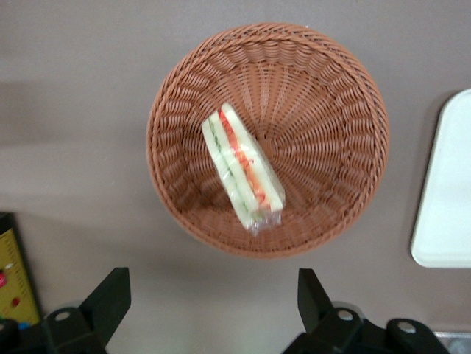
How far in the gripper's pointing direction does the basket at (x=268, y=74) lie beyond the fingertips? Use cm. Tell me briefly.
Answer: Still 21.7 cm.
How far in the gripper's pointing direction does the tray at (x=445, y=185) lie beyond the fingertips? Use cm. Tell me briefly.
Answer: Still 24.4 cm.
Compute the up-down displacement of the basket from the gripper's pointing axis in the gripper's own frame. Use cm. Tell me briefly.
Answer: About 15.0 cm up.
Vertically, in the tool's frame, how far is it from the tool tip's line to the tray? Use cm. Answer in a sentence.
Answer: Shift 0.5 cm up to line up.
